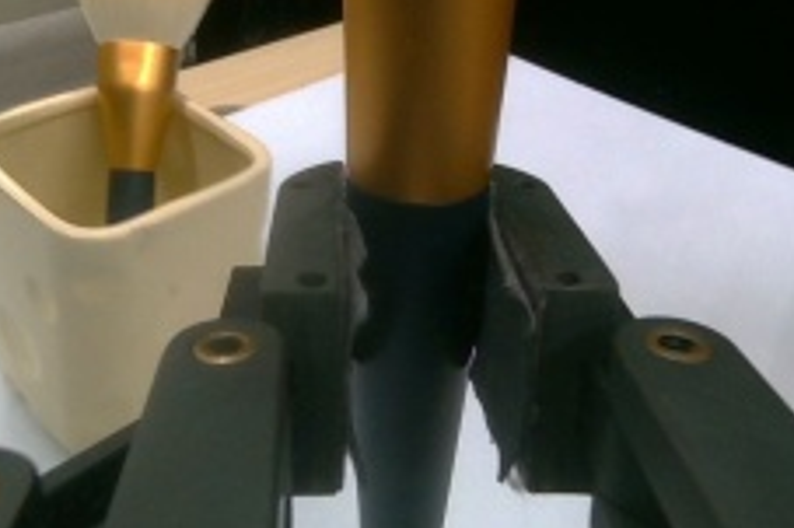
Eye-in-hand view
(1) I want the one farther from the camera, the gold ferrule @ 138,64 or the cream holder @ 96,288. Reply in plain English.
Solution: The farther one is the gold ferrule.
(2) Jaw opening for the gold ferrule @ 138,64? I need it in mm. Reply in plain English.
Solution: Approximately 25mm.
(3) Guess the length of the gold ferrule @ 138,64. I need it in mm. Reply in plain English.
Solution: Maybe 44mm.
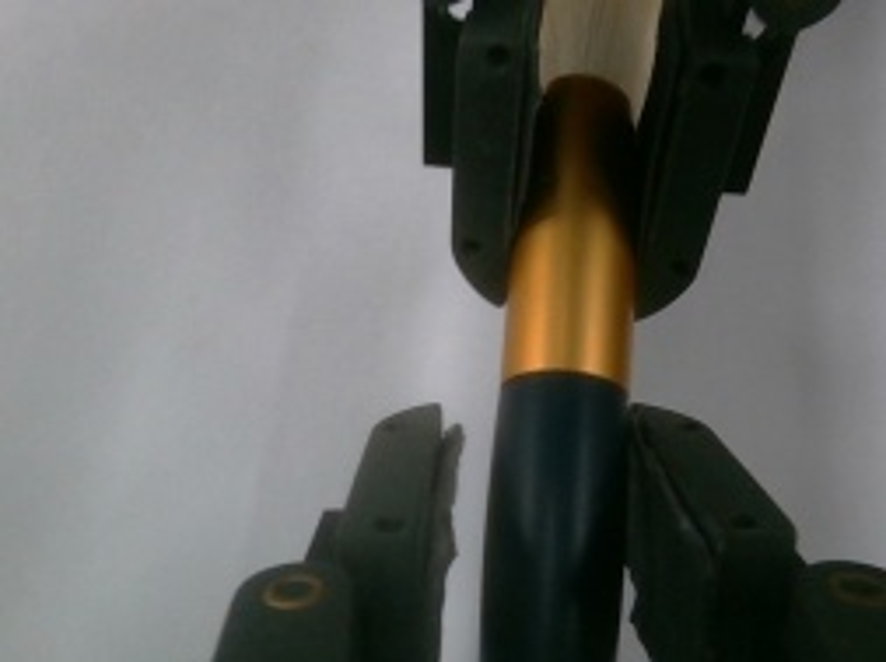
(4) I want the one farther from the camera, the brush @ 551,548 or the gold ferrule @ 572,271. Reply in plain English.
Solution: The farther one is the gold ferrule.
